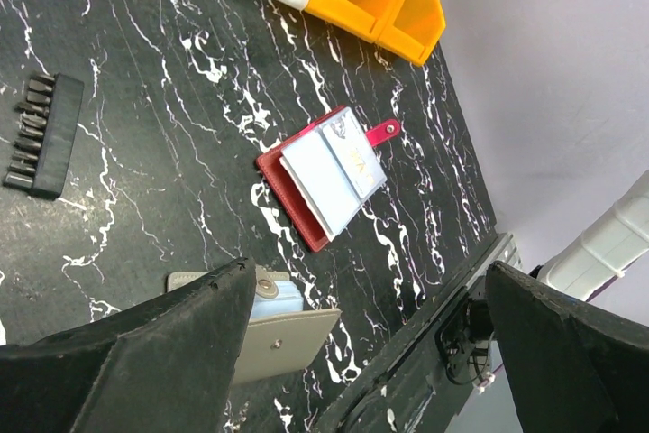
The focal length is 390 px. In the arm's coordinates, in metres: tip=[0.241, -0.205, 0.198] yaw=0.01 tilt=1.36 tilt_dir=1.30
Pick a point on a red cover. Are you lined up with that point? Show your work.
Red cover: at (386, 130)
Where the gripper would land, going straight down: (150, 304)
Error right in the picture ~ 0.229 m
Error up in the picture ~ 0.237 m
Picture right, in the arm's axes = (cos(yaw), sin(yaw)) = (cos(0.01), sin(0.01)) = (1.000, 0.010)
Picture up, in the arm's axes = (-sin(yaw), cos(yaw)) = (-0.010, 1.000)
Move = error right * picture right + error up * picture up = 0.229 * (1.000, 0.010) + 0.237 * (-0.010, 1.000) = (0.227, 0.239) m
Goal = tip + move = (0.241, -0.205) + (0.227, 0.239) = (0.468, 0.034) m
Length of the move = sqrt(0.227**2 + 0.239**2) = 0.330 m
Lined up (within 0.02 m)? 0.330 >= 0.02, so no
